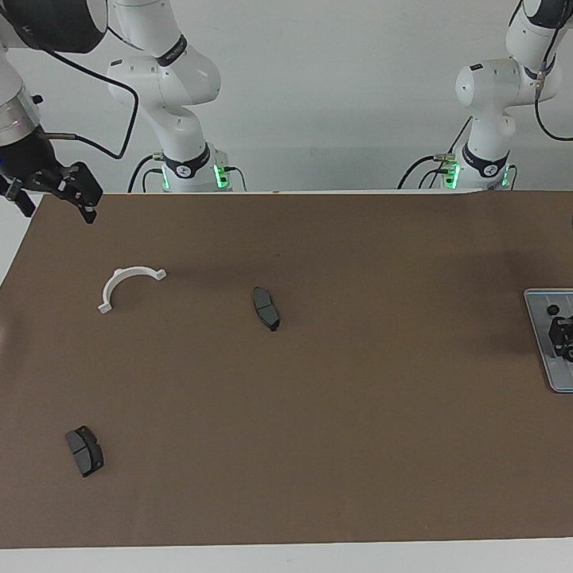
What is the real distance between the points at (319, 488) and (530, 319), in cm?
54.8
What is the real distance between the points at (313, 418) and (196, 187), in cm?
75.0
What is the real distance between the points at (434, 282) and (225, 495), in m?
0.604
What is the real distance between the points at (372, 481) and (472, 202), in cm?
73.2
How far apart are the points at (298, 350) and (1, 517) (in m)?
0.559
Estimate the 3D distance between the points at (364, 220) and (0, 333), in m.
0.816
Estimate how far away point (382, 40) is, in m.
1.563
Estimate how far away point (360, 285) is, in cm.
108.1
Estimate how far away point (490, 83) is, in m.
1.106
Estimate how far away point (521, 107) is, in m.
1.153
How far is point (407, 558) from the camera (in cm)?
77.2
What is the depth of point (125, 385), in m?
0.930
